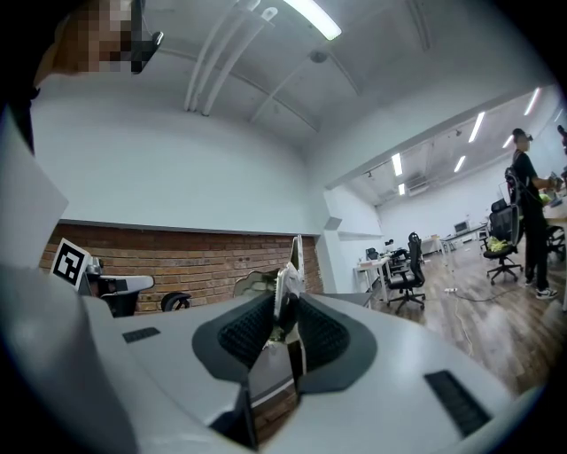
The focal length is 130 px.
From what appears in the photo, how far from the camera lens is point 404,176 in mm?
3318

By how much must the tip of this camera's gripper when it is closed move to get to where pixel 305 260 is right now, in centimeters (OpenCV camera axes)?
(25.2, 36.3, 157.7)

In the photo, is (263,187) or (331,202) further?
(331,202)

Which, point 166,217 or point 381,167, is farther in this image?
point 381,167

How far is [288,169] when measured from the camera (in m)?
1.838

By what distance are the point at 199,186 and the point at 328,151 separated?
1.865 metres

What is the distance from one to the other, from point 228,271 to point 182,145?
3.884 feet

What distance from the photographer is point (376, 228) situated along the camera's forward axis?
4.436 m

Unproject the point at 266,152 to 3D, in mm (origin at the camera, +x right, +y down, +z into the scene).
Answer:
(-263, -993, 1629)

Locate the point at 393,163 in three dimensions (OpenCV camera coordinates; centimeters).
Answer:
(259.2, -155.0, 253.0)

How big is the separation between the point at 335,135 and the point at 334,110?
0.526 metres

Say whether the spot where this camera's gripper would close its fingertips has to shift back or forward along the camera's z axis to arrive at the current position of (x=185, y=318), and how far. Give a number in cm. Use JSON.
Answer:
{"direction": "back", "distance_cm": 6.1}

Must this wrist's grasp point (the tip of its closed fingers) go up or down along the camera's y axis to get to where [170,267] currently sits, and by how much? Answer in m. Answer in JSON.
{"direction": "down", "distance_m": 0.225}

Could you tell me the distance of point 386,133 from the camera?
1.250m

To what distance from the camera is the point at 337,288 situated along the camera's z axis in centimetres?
164.0

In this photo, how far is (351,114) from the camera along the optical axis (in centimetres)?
155.2

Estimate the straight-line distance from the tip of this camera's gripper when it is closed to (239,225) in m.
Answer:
1.056

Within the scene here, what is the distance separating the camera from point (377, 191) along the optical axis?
13.849 feet

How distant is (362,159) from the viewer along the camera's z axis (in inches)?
59.82

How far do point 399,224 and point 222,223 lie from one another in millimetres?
5776

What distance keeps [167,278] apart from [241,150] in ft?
4.664

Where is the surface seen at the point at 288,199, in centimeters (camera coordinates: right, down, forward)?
(2.8, -35.6, 163.0)

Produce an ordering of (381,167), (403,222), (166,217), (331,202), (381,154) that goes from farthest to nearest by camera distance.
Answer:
(403,222), (381,167), (331,202), (381,154), (166,217)

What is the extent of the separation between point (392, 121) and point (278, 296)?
7.332 feet

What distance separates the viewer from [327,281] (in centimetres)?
172.0

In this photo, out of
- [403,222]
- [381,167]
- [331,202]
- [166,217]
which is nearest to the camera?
[166,217]
